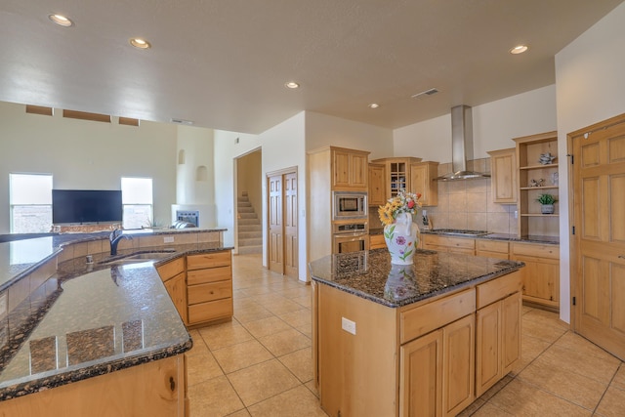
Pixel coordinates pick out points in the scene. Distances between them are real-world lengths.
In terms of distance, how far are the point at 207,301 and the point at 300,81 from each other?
9.78ft

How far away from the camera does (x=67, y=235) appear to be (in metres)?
3.02

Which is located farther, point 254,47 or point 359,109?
point 359,109

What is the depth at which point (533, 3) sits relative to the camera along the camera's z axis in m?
2.38

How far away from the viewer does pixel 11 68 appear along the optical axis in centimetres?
328

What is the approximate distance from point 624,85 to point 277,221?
16.3ft

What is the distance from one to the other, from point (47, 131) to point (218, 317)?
931cm

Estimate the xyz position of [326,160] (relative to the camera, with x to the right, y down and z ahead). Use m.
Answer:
(0.23, -0.77, 4.63)

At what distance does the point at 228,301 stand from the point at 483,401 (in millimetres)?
2627

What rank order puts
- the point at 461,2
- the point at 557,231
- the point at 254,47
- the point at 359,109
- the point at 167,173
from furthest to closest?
1. the point at 167,173
2. the point at 359,109
3. the point at 557,231
4. the point at 254,47
5. the point at 461,2

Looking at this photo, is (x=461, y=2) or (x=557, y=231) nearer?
(x=461, y=2)

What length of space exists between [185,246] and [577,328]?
443cm

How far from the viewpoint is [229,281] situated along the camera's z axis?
3.42 metres

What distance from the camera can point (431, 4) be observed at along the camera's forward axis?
2352 mm

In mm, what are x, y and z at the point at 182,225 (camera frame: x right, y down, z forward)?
(-3848, 490, 8453)

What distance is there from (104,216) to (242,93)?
24.1 ft

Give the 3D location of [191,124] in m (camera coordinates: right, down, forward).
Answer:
(-2.40, -1.67, 5.71)

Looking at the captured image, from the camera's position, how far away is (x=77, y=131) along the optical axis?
8.99 metres

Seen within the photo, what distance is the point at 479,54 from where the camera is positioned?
3.18m

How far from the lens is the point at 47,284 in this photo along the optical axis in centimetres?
173

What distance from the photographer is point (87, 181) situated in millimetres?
9062

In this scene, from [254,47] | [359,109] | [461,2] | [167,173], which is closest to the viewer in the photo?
[461,2]
